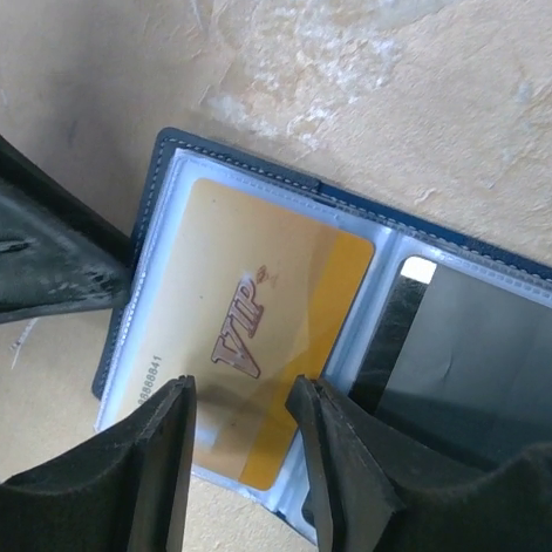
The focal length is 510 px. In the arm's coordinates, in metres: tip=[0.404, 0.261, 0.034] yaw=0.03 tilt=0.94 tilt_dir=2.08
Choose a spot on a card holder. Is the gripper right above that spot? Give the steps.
Card holder: pixel (431, 261)
Going straight down, the gripper lands at: (261, 364)
Error right in the image ≈ 0.047 m
Error up in the image ≈ 0.031 m
Image right, in the arm's axes = (cos(yaw), sin(yaw)) = (cos(0.03), sin(0.03)) = (1.000, 0.030)
Image up, in the arm's axes = (-sin(yaw), cos(yaw)) = (-0.030, 1.000)
Move = error right * image right + error up * image up = 0.047 * (1.000, 0.030) + 0.031 * (-0.030, 1.000) = (0.046, 0.032) m
Goal = tip + move = (0.404, 0.261) + (0.046, 0.032) = (0.450, 0.293) m
Distance to move = sqrt(0.046^2 + 0.032^2) = 0.056 m
Lined up (within 0.02 m)? 0.056 >= 0.02, so no
